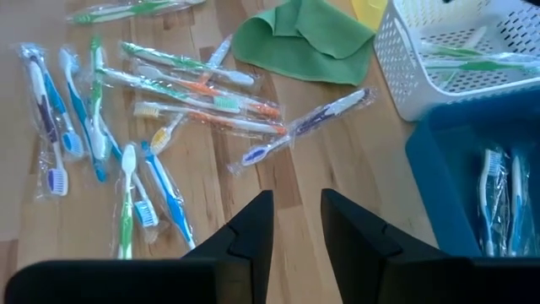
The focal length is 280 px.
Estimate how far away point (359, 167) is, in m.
0.314
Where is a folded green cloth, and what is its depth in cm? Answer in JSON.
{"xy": [304, 38], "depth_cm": 35.8}
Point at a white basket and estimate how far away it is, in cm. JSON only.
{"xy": [422, 84], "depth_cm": 26.6}
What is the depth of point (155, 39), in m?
0.364
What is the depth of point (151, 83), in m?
0.332
